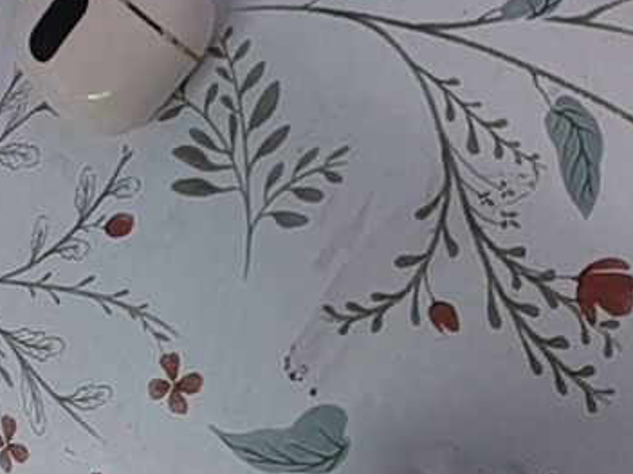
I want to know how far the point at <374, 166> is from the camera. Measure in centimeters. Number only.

12.0

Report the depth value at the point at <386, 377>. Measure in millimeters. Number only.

112

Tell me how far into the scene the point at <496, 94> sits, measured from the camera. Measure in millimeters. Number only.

114

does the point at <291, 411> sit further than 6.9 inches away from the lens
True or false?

false

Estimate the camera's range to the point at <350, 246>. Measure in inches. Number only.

4.7

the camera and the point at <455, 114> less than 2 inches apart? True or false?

false

